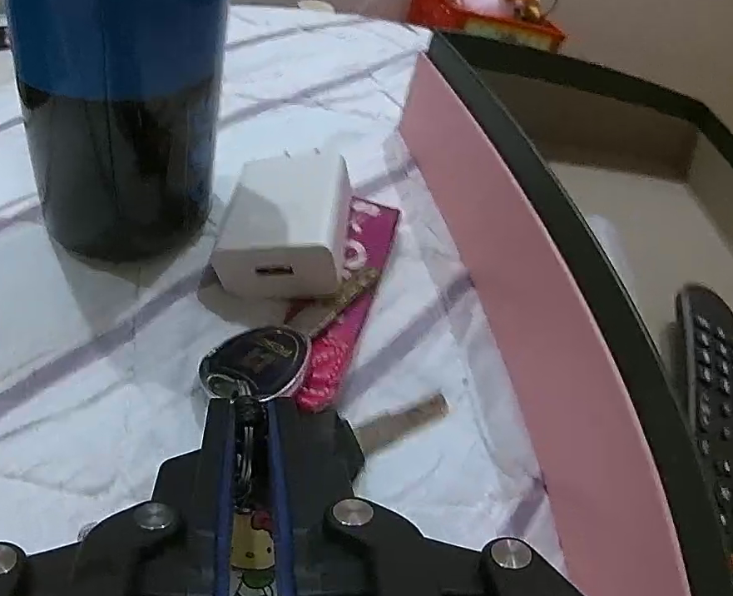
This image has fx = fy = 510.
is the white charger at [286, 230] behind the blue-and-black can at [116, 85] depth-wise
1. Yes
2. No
1. Yes
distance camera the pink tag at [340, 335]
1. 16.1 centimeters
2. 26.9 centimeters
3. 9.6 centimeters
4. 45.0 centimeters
1. 16.1 centimeters
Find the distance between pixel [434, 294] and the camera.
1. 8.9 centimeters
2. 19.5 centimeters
2. 19.5 centimeters
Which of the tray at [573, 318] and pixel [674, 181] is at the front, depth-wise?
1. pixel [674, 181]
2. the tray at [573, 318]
2. the tray at [573, 318]
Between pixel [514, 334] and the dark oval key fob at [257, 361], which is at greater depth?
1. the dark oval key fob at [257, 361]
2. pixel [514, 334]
2. pixel [514, 334]
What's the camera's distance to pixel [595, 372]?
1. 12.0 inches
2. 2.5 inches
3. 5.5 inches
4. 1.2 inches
3. 5.5 inches
